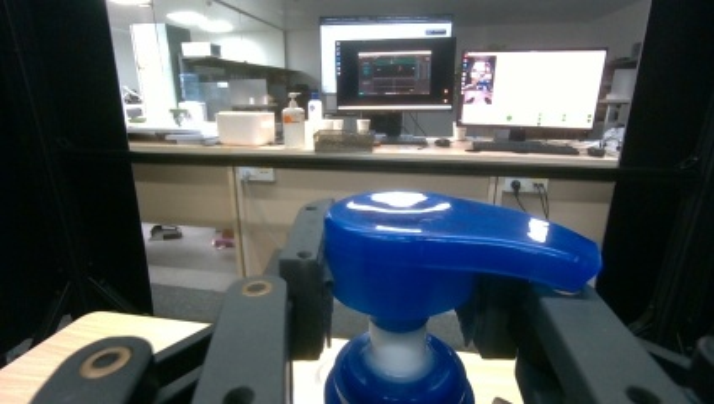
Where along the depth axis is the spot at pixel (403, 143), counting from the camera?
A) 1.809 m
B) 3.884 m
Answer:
A
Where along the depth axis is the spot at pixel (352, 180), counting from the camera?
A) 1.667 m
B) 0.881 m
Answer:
A
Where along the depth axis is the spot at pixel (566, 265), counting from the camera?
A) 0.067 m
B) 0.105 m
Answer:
A
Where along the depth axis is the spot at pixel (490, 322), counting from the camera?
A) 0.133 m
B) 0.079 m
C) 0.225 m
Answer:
B
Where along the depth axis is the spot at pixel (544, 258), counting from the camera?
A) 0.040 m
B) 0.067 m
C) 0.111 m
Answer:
B
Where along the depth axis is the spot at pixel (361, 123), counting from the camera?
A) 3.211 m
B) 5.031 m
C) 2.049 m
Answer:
C
